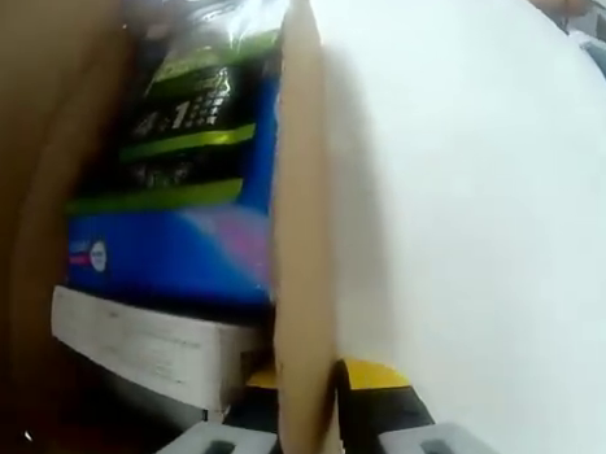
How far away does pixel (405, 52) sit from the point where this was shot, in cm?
The depth is 16.4 cm.

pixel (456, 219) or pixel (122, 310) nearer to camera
Pixel (122, 310), it seems.

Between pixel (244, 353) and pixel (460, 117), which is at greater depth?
My answer is pixel (460, 117).

